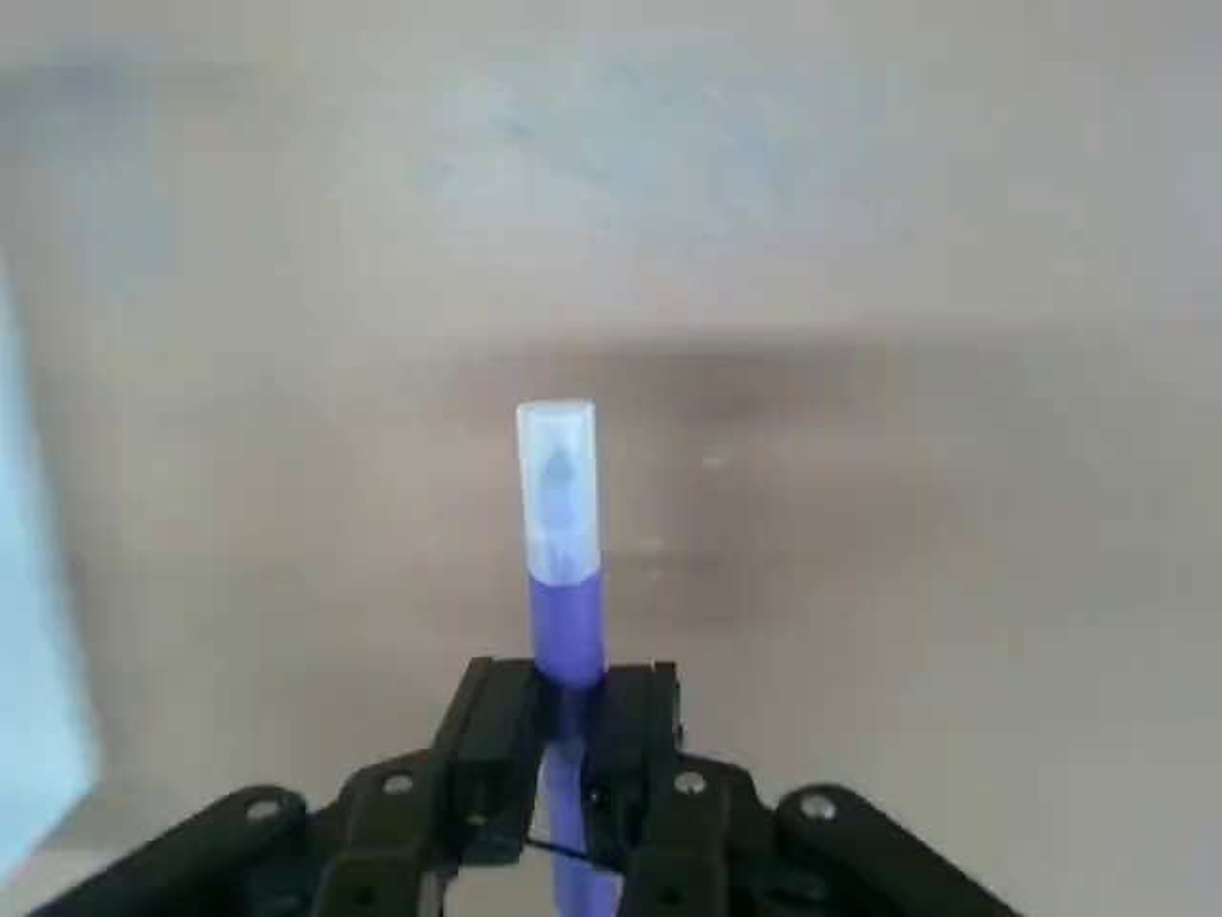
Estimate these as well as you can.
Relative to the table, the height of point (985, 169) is zero centimetres.
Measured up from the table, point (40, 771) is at two centimetres.
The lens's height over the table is twenty-seven centimetres.
